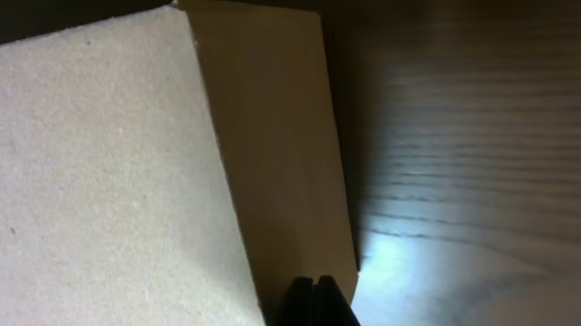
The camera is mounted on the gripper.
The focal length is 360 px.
estimated 3D distance, the spot at pixel (186, 46) to the spot at pixel (155, 280) (inches):
2.3
the spot at pixel (567, 3) camera range (inches):
4.9
more remote of the spot at pixel (444, 285) and the spot at pixel (186, 46):
spot at pixel (444, 285)
deeper object, the spot at pixel (200, 264) vs the spot at pixel (478, 160):
spot at pixel (478, 160)
greater camera distance (the spot at pixel (155, 280), the spot at pixel (483, 237)):
spot at pixel (483, 237)
